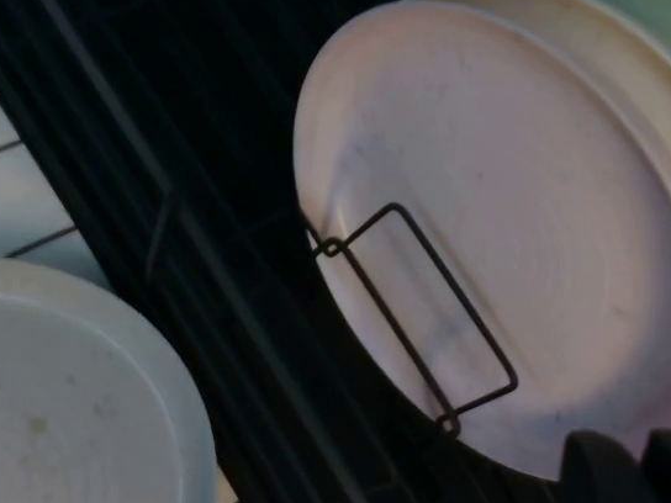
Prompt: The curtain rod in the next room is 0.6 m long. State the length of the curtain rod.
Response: The curtain rod is 0.6 m long.

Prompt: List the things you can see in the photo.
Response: Pale plates or dishes, dark rack, wire loop, gripper tips

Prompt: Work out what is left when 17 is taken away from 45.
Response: Taking 17 away from 45 leaves 28.

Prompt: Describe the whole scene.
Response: A pale, round plate stands in a dark rack, with a bent wire loop in front of it and another pale rim behind it. At the lower left is part of another round, whitish item with a few faint marks, near a light surface crossed by dark lines. The picture is dim and a little blurry, and dark gripper tips show at the lower right.

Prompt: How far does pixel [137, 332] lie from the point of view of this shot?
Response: Around 36.0 cm.

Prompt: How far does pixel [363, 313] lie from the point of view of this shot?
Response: 39.1 cm, roughly.

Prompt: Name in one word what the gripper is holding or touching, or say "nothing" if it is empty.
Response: Nothing

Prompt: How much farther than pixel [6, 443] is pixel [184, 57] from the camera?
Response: Looks like 9.3 cm.

